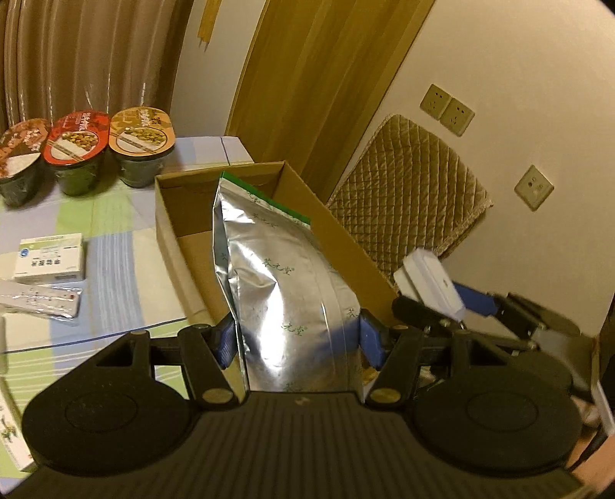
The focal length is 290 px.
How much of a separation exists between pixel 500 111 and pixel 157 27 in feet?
4.50

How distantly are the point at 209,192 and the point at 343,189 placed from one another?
64.5 centimetres

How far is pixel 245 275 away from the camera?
0.392 ft

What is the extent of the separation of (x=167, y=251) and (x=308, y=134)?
63.8cm

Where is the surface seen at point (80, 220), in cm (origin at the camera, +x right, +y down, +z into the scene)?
(-38.0, -4.5, 37.8)

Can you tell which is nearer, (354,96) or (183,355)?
(183,355)

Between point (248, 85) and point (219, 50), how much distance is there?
0.22m

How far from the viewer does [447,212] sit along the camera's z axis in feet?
2.27

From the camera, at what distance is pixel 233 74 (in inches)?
24.35

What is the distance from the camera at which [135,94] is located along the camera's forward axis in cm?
109.8

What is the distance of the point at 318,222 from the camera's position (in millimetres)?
418

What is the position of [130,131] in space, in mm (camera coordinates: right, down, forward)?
(-326, -215, 435)

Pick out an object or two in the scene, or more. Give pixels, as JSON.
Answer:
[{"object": "open cardboard box", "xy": [170, 214]}, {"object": "remote control", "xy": [41, 299]}, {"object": "white medicine box", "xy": [50, 257]}, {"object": "silver foil pouch", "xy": [280, 285]}]

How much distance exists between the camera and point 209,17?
0.68 metres

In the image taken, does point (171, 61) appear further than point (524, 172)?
Yes

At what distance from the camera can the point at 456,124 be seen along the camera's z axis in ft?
2.21

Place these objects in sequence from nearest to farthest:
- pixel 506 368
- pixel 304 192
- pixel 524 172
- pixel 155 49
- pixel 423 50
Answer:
pixel 506 368 < pixel 304 192 < pixel 524 172 < pixel 423 50 < pixel 155 49

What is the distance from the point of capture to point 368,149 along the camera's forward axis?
874 millimetres
